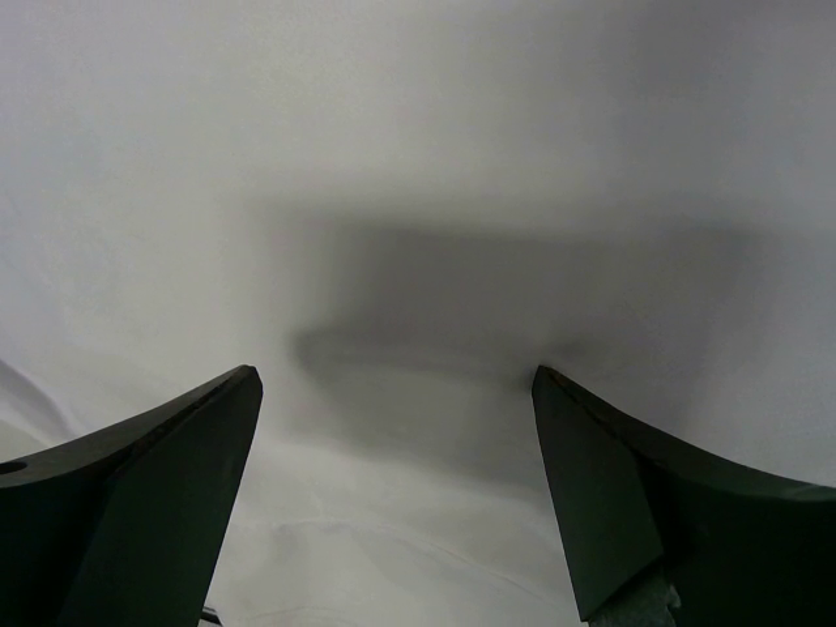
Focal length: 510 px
tool tip to the white cloth at x=399, y=203: 5 centimetres
